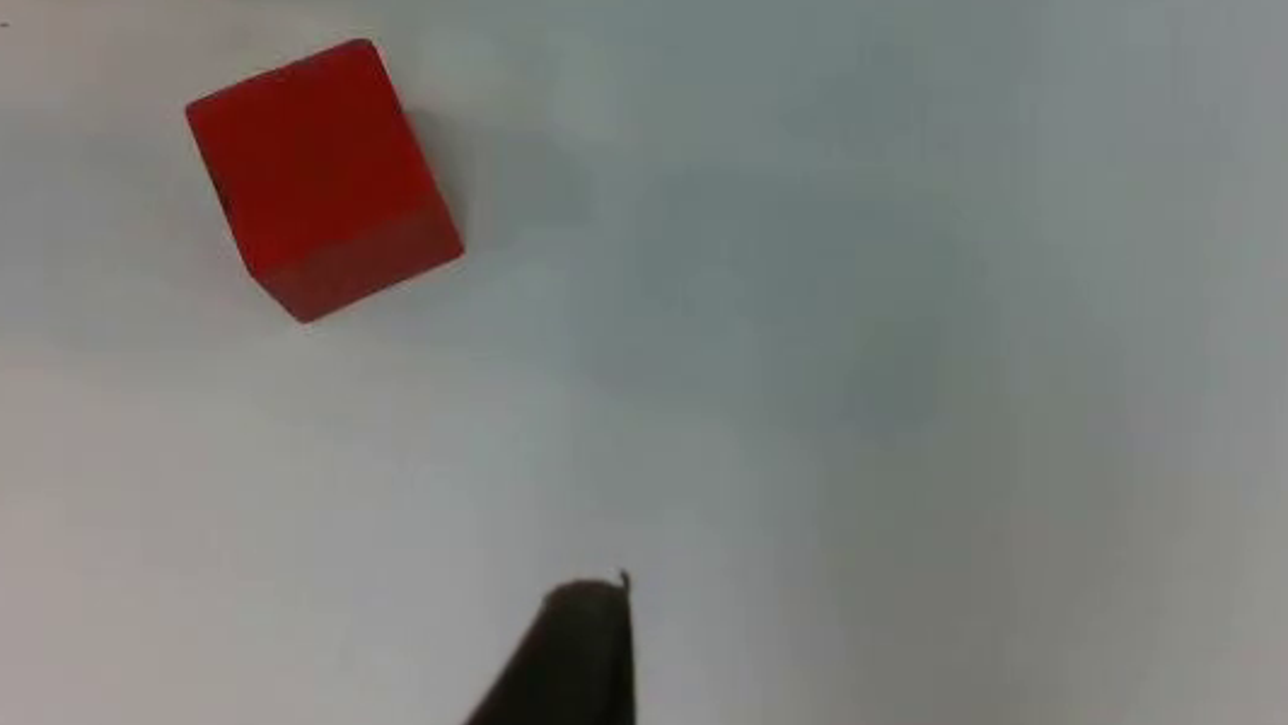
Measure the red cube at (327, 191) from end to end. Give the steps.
Actual span ≈ 6.3 cm
Endpoints: (276, 72), (371, 294)
Span in pixels = √((371 - 276)² + (294 - 72)²) = 241 px
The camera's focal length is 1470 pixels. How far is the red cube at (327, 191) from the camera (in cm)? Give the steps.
Distance from the camera = focal length · actual span / span in pixels = 1470 · 6.3 / 241 = 38.4 cm
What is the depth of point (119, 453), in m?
0.388
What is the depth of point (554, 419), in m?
0.391
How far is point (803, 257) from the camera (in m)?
0.404
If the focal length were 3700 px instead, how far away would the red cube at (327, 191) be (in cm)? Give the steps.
Distance from the camera = focal length · actual span / span in pixels = 3700 · 6.3 / 241 = 96.7 cm
